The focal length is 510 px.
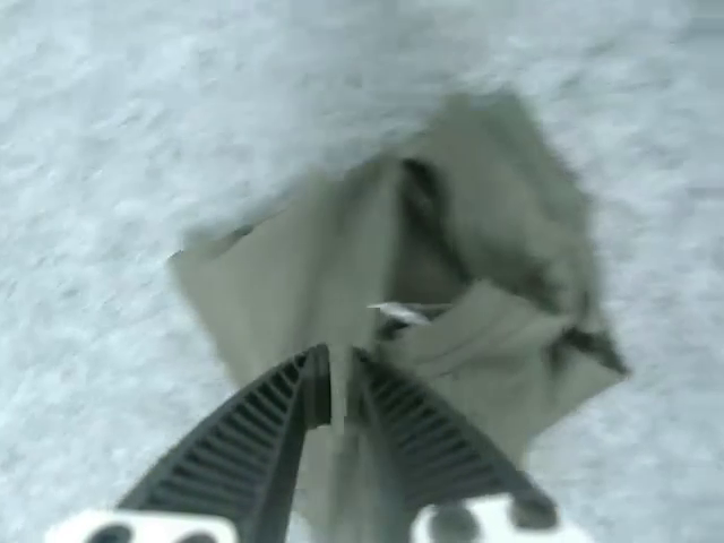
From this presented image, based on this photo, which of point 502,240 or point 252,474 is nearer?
point 252,474

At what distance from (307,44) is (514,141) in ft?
0.32

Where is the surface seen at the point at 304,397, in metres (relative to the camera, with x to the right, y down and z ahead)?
(-0.013, 0.029, 0.118)

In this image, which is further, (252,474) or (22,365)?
(22,365)

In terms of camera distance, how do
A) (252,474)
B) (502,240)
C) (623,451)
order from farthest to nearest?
(623,451) → (502,240) → (252,474)

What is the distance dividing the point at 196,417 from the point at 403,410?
6.19 inches

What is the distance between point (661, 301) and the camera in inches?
8.71

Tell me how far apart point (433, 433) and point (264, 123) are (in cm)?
16.5

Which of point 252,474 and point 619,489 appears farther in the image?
point 619,489

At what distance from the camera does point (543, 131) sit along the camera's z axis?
0.22 metres

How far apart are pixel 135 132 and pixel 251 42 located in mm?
63

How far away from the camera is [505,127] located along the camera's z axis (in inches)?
8.42

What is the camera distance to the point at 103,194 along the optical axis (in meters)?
0.23

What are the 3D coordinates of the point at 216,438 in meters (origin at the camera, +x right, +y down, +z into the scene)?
(-0.027, 0.031, 0.095)

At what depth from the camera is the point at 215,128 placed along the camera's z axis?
22.0 centimetres

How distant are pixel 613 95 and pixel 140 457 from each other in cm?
26.1

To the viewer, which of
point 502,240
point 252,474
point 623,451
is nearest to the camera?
point 252,474

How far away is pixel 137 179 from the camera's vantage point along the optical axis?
0.22 meters

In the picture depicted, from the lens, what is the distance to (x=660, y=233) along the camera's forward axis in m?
0.22

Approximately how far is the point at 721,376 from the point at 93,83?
30.0 centimetres

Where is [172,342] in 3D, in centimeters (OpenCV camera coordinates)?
(-8.4, 3.1, 23.0)

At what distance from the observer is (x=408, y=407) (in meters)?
0.10

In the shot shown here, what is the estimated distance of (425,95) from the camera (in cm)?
21.6
